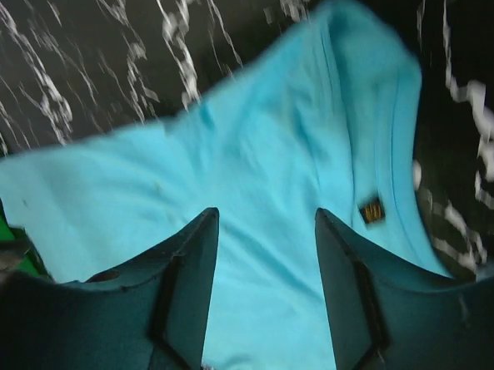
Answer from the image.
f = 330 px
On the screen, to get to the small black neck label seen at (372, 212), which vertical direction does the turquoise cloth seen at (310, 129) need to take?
down
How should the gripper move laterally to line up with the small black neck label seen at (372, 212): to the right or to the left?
right
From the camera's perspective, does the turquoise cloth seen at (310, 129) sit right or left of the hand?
right
